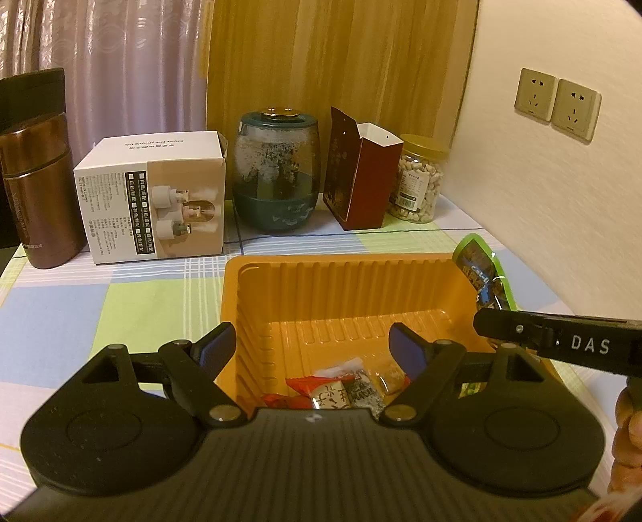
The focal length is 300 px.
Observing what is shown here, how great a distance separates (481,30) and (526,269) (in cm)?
48.8

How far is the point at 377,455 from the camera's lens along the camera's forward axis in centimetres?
4.7

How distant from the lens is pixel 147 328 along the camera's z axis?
0.260 m

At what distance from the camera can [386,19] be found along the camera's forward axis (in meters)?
0.385

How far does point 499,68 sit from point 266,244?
54.3 cm

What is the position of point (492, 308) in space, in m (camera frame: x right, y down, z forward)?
(0.122, 0.037, 0.175)

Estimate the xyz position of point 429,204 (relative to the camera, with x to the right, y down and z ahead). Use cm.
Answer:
(20.3, -8.5, 49.1)

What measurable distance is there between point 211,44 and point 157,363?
0.439 m

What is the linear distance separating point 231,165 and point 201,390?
374mm

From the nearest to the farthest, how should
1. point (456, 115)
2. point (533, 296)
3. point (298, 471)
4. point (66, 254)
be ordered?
point (298, 471)
point (66, 254)
point (533, 296)
point (456, 115)

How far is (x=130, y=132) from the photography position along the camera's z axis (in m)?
1.033

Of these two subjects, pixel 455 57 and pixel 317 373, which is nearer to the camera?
pixel 317 373

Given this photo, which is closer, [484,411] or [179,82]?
[484,411]

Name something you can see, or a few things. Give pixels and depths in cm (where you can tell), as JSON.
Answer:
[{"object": "pouch", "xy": [484, 273], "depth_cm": 18.4}, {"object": "orange plastic tray", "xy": [344, 281], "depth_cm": 29.2}, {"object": "teal glass jar", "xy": [277, 172]}, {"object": "brown thermos", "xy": [36, 200]}, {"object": "white box", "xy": [154, 197], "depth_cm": 29.9}, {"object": "dark red open carton", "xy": [361, 176], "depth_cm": 40.5}]

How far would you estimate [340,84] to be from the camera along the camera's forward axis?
17.33 inches

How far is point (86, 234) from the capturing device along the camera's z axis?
28.8 cm

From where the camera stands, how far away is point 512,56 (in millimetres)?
372

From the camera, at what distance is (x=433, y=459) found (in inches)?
1.73
